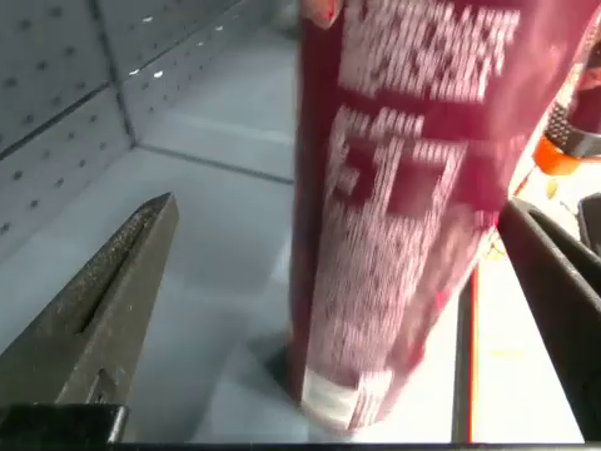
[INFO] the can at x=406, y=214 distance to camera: 10.5 cm.
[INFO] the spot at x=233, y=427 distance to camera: 18.5 cm.
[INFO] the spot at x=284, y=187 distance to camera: 31.3 cm.
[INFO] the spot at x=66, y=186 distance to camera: 29.6 cm.
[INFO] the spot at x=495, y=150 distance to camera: 9.4 cm.
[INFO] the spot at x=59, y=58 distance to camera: 26.8 cm.
